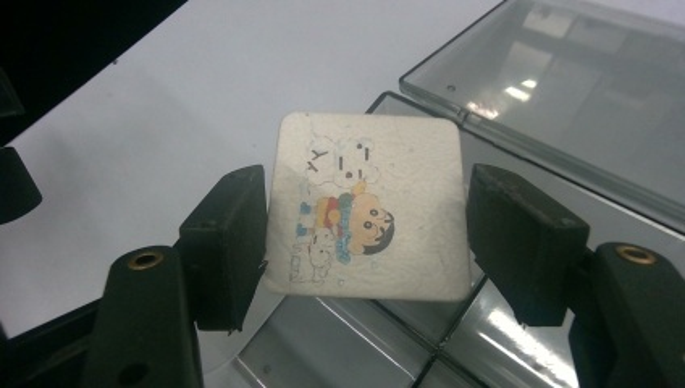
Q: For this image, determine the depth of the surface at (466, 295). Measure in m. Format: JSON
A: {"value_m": 0.084}
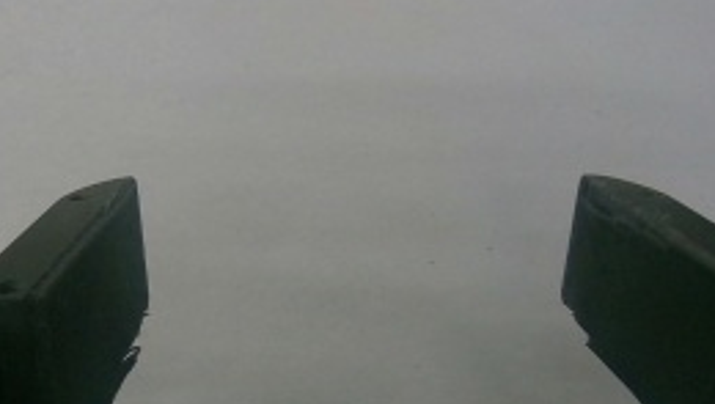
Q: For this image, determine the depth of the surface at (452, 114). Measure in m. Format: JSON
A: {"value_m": 0.161}
